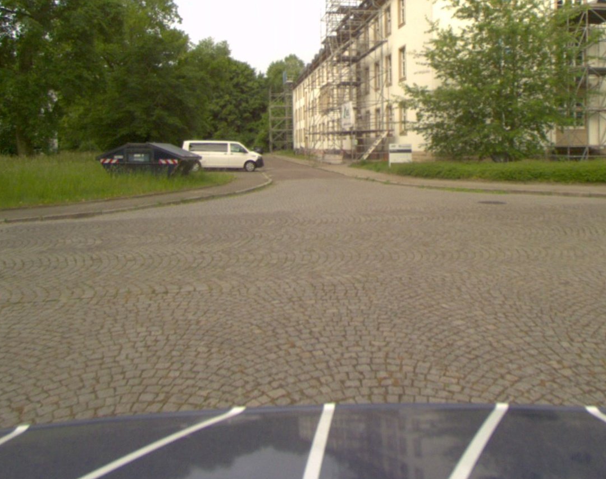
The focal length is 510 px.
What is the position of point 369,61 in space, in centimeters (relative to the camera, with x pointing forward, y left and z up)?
(3919, -550, 1430)

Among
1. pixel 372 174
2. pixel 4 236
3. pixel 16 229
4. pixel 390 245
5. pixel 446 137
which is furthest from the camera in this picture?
pixel 372 174

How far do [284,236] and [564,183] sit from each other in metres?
12.5

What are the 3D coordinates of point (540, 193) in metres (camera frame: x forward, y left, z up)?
(16.46, -7.88, 1.53)

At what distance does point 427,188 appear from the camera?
63.0 ft

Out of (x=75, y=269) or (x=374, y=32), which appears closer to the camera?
(x=75, y=269)

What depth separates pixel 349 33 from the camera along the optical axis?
3799cm

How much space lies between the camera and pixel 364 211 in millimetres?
12587

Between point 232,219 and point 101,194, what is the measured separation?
6.44 m

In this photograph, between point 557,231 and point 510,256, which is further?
point 557,231

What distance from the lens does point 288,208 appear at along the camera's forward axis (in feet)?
43.9

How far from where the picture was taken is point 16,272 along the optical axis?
23.9ft

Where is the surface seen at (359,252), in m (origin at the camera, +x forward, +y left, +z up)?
(8.04, -0.90, -0.16)

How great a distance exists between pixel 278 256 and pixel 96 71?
30.8 m

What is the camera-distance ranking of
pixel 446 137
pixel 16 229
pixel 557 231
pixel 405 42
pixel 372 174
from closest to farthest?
pixel 557 231
pixel 16 229
pixel 446 137
pixel 372 174
pixel 405 42

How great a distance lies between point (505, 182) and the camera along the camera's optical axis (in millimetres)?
18615

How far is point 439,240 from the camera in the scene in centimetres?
886

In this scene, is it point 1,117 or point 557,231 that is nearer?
point 557,231

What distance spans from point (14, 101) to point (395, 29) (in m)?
26.1

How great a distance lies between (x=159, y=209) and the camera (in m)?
14.8

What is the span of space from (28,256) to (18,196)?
7.49 meters

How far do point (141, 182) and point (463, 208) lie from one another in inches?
424

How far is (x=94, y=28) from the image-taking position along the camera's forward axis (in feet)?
100
